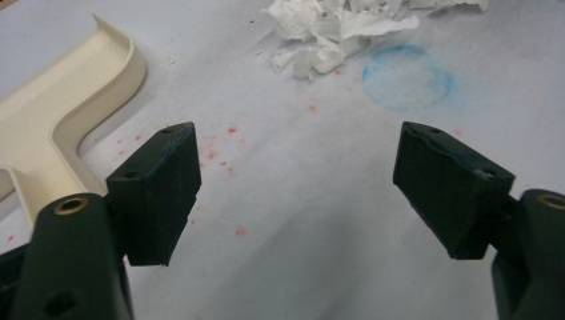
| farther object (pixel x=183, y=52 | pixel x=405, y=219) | pixel x=183, y=52 |
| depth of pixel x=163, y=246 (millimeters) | 79 |
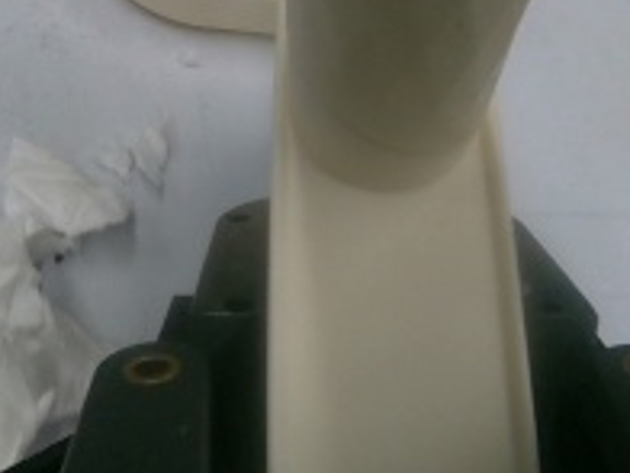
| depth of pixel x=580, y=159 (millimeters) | 252 |
